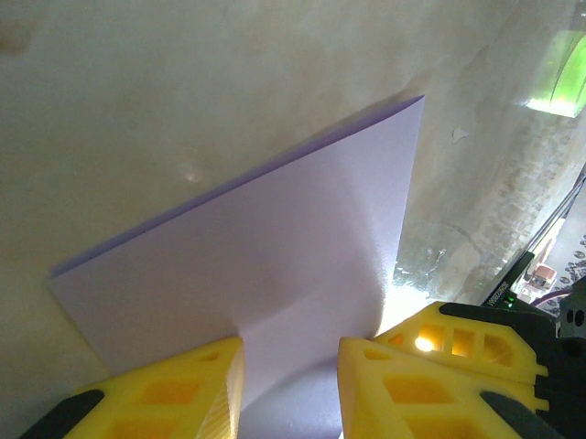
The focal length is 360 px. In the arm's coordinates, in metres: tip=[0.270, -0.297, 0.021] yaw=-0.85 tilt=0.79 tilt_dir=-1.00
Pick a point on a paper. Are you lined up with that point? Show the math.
Paper: at (275, 247)
Where the gripper would land if lowered straight down: (264, 332)
Gap right in the image ≈ 0.005 m
Gap up in the image ≈ 0.027 m
Image right, in the arm's axes = (cos(yaw), sin(yaw)) = (cos(-0.85), sin(-0.85)) = (0.660, -0.751)
Image up, in the arm's axes = (-sin(yaw), cos(yaw)) = (0.751, 0.660)
Move = gap right × image right + gap up × image up = 0.005 × (0.660, -0.751) + 0.027 × (0.751, 0.660) = (0.024, 0.014) m
Goal = tip + move = (0.270, -0.297) + (0.024, 0.014) = (0.294, -0.283) m
Distance to move = √(0.024² + 0.014²) = 0.028 m
Lined up (within 0.02 m)? 0.028 ≥ 0.02, so no
